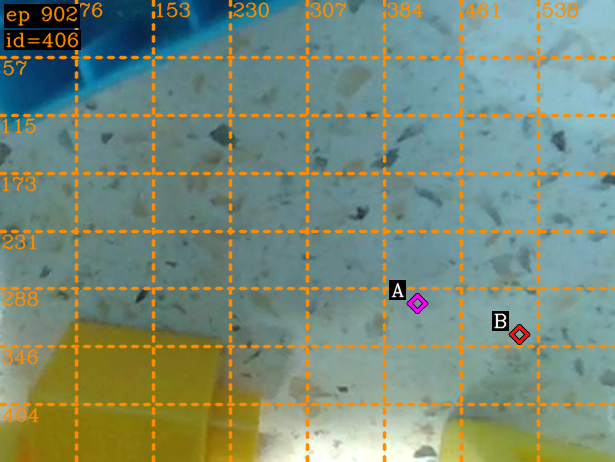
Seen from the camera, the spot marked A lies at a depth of 8.7 cm.
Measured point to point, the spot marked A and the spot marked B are 1.2 cm apart.
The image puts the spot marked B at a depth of 8.9 cm.
